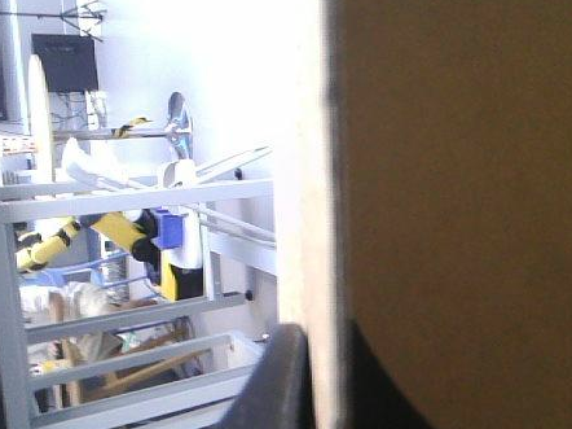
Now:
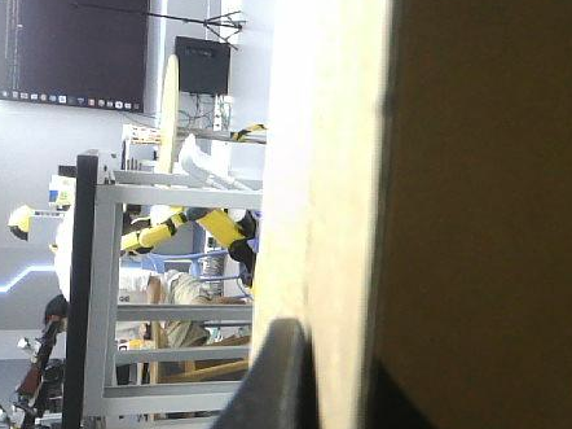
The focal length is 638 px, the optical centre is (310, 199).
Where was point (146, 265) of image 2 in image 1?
[43, 281]
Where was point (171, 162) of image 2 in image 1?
[52, 170]
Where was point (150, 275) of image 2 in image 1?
[50, 291]
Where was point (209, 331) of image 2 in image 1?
[122, 337]
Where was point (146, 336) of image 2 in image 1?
[58, 355]
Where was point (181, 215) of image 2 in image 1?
[74, 224]
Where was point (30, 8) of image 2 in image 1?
out of view
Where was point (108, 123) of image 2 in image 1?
out of view
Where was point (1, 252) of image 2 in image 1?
out of view
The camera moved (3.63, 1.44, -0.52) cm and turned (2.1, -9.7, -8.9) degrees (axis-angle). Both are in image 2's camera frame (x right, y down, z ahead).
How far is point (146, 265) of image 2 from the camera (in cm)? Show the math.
Match in image 1: (43, 281)
Lens distortion: small
Corrected for the turn = (43, 281) rotated by (-2.1, 9.7, 8.9) degrees = (151, 268)
Parallax in x = 151 − 146 = 5 px, too small to triangulate
Depth ≈ 358.7 cm
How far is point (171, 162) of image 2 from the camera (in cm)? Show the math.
Match in image 1: (52, 170)
Lens distortion: small
Corrected for the turn = (52, 170) rotated by (-2.1, 9.7, 8.9) degrees = (176, 165)
Parallax in x = 176 − 171 = 5 px, too small to triangulate
Depth ≈ 299.1 cm
